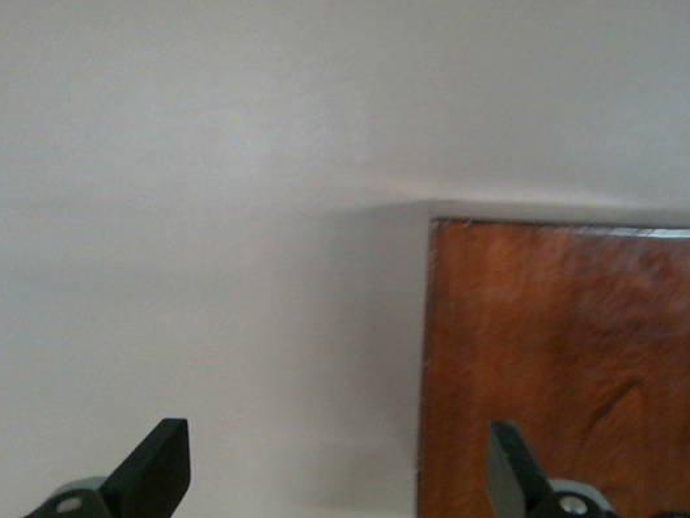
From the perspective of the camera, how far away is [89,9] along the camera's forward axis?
60.6 centimetres

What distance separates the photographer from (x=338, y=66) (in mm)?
573

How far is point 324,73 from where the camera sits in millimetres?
576

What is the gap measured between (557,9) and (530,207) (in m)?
0.212

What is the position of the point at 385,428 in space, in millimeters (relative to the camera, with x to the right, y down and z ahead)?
(52, 215, 642)

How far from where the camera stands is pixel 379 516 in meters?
0.667

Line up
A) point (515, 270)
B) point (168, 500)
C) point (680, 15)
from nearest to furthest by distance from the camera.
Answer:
point (168, 500)
point (515, 270)
point (680, 15)

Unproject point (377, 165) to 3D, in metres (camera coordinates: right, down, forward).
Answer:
(0.038, -0.108, 0.585)

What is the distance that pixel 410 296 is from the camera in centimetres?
60.6

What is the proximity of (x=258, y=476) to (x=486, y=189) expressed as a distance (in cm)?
47.7

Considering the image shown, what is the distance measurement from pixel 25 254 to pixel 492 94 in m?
0.620

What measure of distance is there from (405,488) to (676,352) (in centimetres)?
40.5

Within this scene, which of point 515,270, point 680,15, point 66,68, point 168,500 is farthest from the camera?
point 66,68

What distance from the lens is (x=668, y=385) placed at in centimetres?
36.9

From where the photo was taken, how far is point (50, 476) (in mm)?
736

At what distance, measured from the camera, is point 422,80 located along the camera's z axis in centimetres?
56.0

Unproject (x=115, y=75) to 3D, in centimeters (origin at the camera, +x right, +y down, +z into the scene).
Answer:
(-27.4, -22.0, 61.5)

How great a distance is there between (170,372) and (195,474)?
0.148m

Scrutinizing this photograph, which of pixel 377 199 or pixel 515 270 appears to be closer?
pixel 515 270

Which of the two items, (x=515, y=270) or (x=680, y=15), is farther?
(x=680, y=15)

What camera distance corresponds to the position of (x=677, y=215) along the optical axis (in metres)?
0.540

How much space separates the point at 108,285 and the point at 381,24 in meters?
0.469

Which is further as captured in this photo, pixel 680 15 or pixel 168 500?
pixel 680 15
